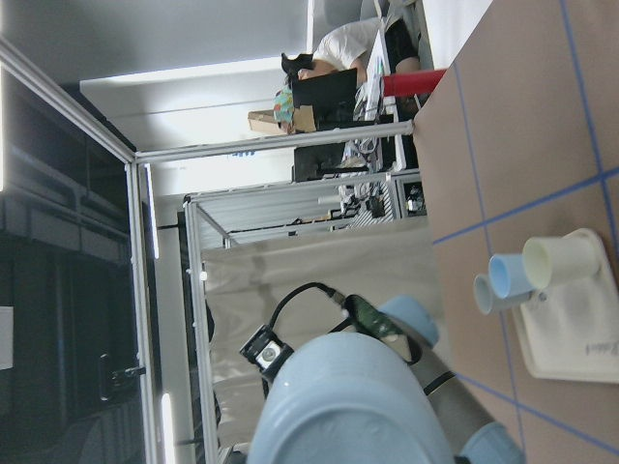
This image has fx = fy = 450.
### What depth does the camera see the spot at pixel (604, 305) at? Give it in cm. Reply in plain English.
Roughly 64.8 cm from the viewpoint.

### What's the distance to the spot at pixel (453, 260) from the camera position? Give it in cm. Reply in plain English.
Its depth is about 125.0 cm.

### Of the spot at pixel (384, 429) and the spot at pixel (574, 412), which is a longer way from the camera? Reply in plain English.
The spot at pixel (574, 412) is the more distant one.

